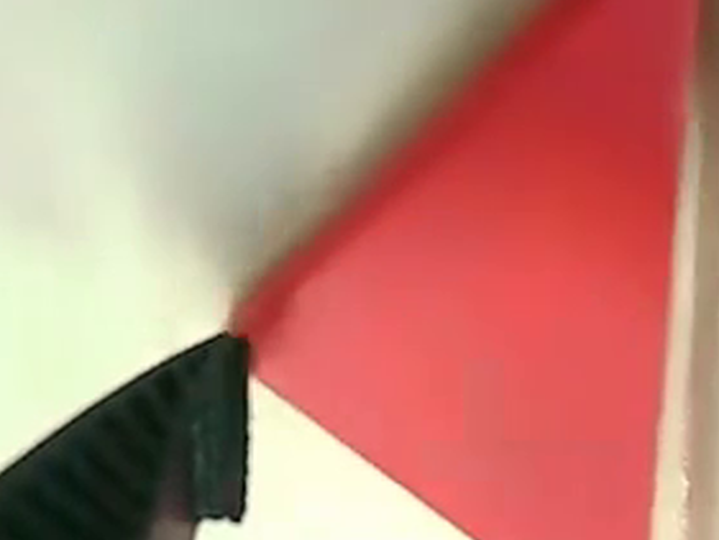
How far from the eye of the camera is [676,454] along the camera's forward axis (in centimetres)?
14.7

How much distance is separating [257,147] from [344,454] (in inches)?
1.56

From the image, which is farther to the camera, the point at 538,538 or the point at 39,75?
the point at 538,538

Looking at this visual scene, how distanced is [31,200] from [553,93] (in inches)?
2.27

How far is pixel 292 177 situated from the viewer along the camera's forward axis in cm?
13.0

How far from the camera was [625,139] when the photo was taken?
0.123 m

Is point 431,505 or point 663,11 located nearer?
point 663,11

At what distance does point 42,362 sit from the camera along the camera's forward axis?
133mm

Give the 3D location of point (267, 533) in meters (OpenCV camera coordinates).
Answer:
(-0.011, 0.032, 0.145)

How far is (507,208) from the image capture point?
12.5cm

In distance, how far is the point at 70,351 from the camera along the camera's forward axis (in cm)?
13.3

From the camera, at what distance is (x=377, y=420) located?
133 millimetres

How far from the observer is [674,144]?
0.407ft

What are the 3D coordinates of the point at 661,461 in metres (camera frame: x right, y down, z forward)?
(0.037, 0.023, 0.147)

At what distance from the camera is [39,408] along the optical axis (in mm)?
135

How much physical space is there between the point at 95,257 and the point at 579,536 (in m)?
0.066

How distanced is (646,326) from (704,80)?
0.028m

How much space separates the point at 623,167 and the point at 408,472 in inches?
1.68

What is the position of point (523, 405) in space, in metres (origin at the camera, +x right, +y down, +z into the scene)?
(0.019, 0.015, 0.135)
